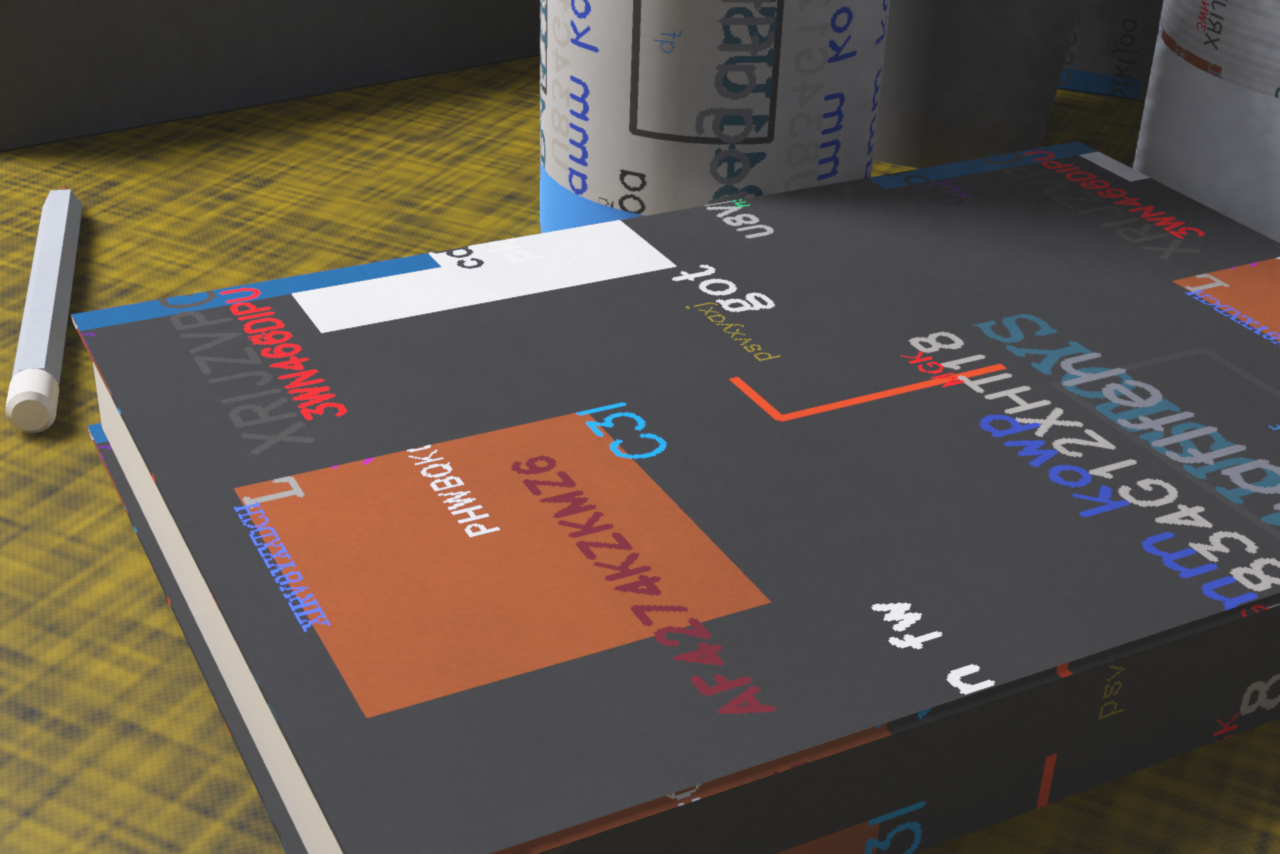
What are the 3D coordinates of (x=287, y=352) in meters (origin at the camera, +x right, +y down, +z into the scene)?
(-0.053, -0.011, 0.258)

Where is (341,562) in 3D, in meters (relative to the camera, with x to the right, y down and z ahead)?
(-0.037, 0.017, 0.211)

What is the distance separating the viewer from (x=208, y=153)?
0.384m

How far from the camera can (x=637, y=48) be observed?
1.013 ft

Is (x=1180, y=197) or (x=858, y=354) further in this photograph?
(x=1180, y=197)

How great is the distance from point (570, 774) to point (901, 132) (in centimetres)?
24.1

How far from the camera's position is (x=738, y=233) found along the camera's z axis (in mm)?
303

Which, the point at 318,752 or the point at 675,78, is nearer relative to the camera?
the point at 318,752

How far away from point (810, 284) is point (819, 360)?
1.07 inches

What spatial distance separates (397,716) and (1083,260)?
163 mm

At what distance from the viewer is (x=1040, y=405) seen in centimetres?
25.2

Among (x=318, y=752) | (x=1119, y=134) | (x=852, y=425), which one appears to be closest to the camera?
(x=318, y=752)

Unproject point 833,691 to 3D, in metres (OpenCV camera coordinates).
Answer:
(0.022, 0.030, 0.192)

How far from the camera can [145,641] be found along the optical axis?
230 mm

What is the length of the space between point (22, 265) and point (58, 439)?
2.74 inches

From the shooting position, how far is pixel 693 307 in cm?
27.6

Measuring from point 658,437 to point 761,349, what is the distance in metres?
0.032

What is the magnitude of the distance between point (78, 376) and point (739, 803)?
0.162m

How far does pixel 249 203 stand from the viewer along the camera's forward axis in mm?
361

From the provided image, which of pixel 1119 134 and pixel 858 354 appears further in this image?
pixel 1119 134

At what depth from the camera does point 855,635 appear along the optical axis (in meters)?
0.202

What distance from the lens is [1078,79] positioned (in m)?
0.439

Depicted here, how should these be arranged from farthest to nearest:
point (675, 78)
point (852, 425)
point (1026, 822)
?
1. point (675, 78)
2. point (852, 425)
3. point (1026, 822)
